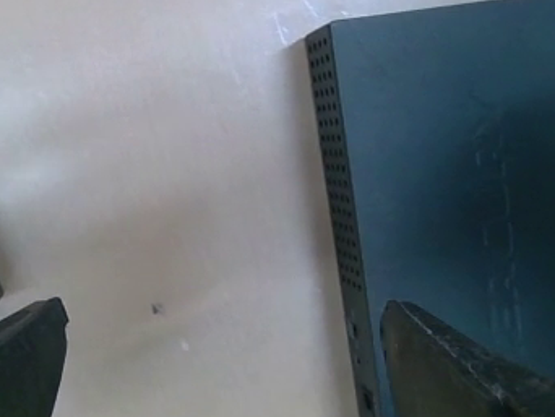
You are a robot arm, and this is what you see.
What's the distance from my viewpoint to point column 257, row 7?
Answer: 8.4 in.
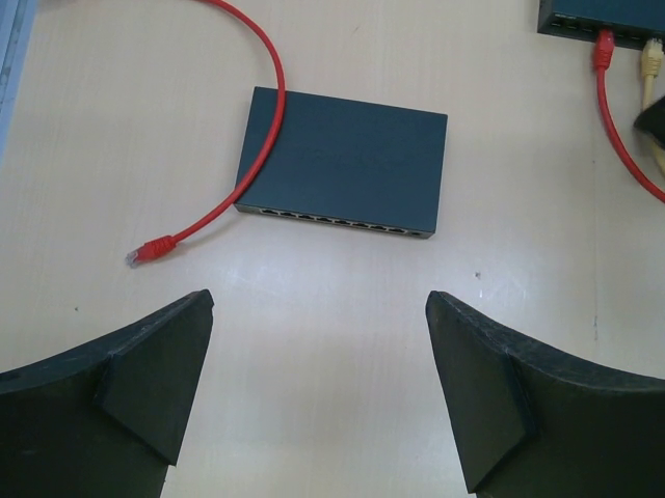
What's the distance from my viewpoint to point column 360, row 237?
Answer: 13.0 in.
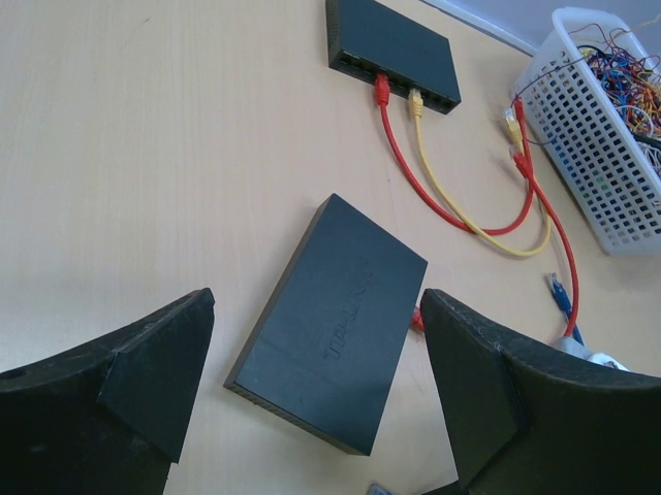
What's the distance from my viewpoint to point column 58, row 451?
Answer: 2.6 in.
